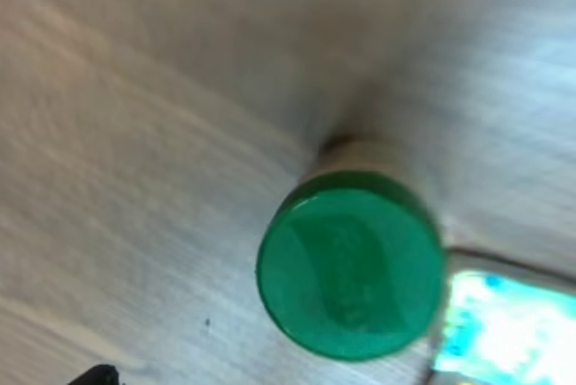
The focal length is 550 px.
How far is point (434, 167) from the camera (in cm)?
25.6
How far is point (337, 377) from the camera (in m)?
0.301
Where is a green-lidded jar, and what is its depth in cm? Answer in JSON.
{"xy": [349, 253], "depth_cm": 18.6}
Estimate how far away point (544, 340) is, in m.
0.238
